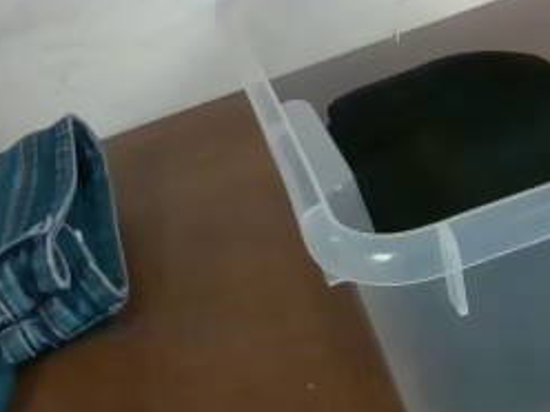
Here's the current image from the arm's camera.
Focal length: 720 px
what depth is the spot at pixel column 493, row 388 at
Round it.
about 22cm
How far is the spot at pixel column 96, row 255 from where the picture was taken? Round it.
about 40cm
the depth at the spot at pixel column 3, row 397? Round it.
about 37cm
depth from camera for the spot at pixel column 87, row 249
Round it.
about 39cm
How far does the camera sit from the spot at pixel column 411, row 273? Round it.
about 18cm
